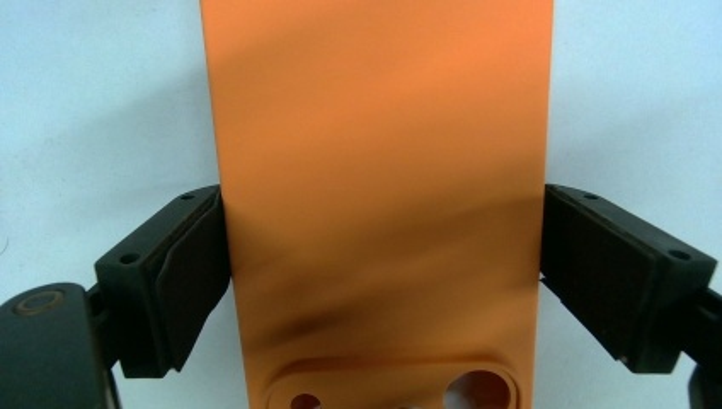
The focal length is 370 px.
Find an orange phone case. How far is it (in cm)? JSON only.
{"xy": [380, 97], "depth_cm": 7.8}
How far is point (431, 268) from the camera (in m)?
0.086
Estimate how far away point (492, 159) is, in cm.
8.0
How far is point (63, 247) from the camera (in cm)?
10.0
